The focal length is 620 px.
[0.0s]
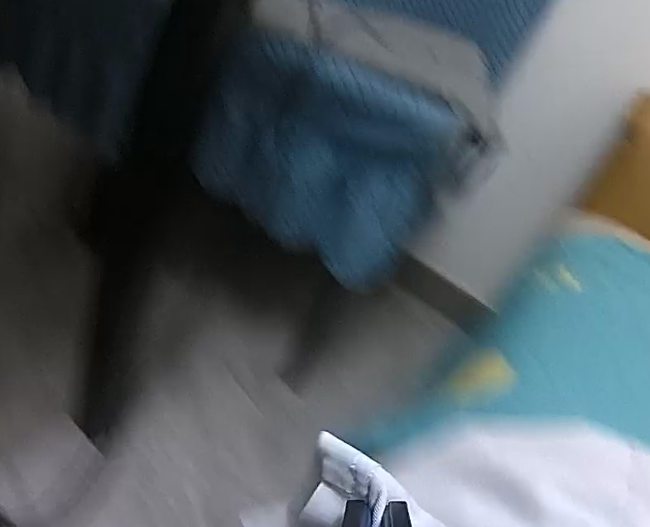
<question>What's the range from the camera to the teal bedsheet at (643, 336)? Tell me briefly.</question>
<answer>I'd estimate 425 mm.</answer>
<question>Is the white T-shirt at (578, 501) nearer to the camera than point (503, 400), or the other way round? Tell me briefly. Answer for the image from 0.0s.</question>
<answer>The white T-shirt at (578, 501) is in front.</answer>
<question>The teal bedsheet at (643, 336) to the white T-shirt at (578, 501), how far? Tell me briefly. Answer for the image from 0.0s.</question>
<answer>roughly 257 mm</answer>
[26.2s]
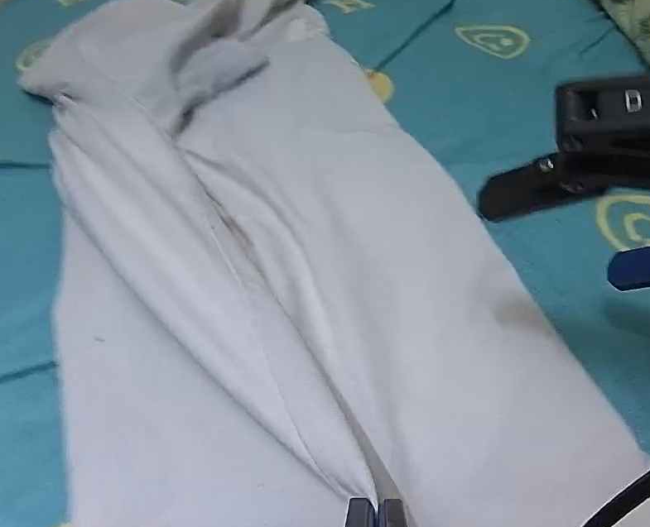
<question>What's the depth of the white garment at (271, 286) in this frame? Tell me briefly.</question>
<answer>The white garment at (271, 286) sits about 332 mm away.</answer>
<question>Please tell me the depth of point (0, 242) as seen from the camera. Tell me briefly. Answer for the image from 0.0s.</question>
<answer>It's 824 mm away.</answer>
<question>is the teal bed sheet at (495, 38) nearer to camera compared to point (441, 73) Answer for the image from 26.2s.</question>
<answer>nope</answer>
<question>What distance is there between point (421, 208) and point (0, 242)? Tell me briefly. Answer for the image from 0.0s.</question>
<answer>597 mm or so.</answer>
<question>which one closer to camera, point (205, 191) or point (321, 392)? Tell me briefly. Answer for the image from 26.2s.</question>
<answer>Pretty sure it's point (321, 392).</answer>
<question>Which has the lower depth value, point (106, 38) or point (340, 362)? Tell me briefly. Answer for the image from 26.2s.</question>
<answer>Looks like point (340, 362).</answer>
